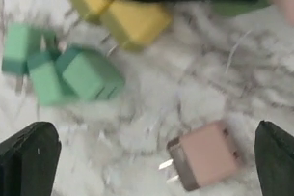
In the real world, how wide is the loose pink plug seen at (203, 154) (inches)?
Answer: 2.0 in.
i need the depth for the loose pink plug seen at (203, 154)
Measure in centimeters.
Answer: 30.5 cm.
